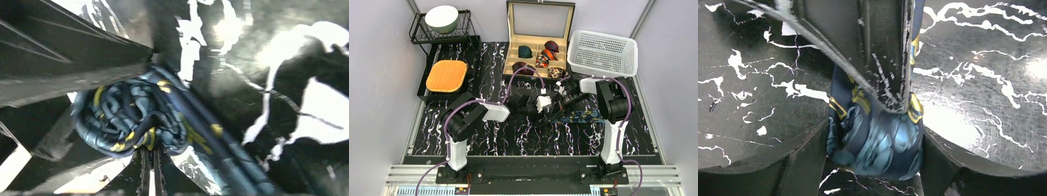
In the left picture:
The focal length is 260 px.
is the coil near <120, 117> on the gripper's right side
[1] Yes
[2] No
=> [2]
